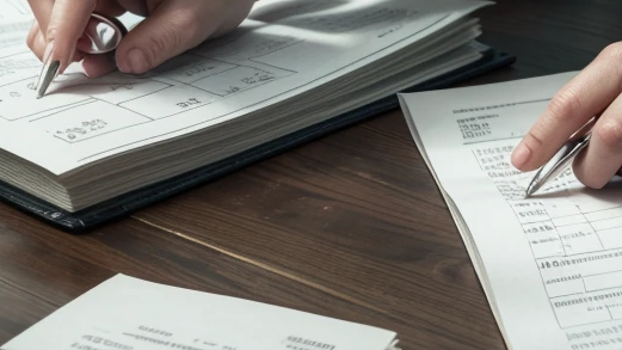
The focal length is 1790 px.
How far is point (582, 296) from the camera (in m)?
0.685
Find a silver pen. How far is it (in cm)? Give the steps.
Position in the image: (88, 44)
Edge pixels: (37, 85), (119, 22)
Span in the image = √((119 - 37)² + (85 - 22)²) = 103 px
Real span ≈ 4.9 cm
Depth = focal length × real span / span in the image = 1790 × 4.9 / 103 = 85.2 cm
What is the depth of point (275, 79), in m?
0.826
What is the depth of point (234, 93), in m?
0.809
